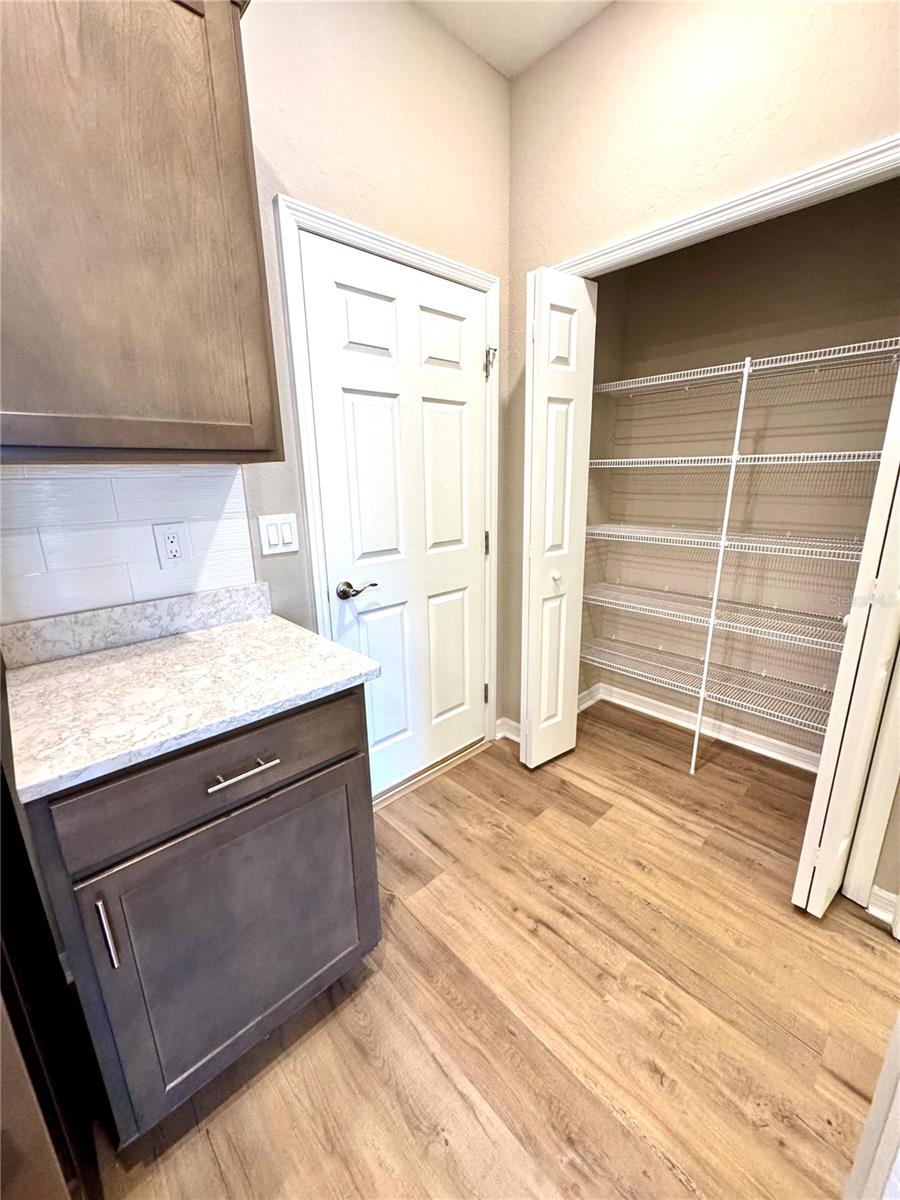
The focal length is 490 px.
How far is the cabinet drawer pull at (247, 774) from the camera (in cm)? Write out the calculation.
Endpoints: (206, 790), (278, 758)
Real size ~ 15.3 cm
Size in the image = sqrt((278 - 206)**2 + (790 - 758)**2) = 79 px
Distance from the camera = focal length * real size / size in the image = 490 * 15.3 / 79 = 94.9 cm
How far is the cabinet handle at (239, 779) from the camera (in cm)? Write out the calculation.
Endpoints: (206, 789), (278, 758)
Real size ~ 15.2 cm
Size in the image = sqrt((278 - 206)**2 + (789 - 758)**2) = 78 px
Distance from the camera = focal length * real size / size in the image = 490 * 15.2 / 78 = 95.5 cm
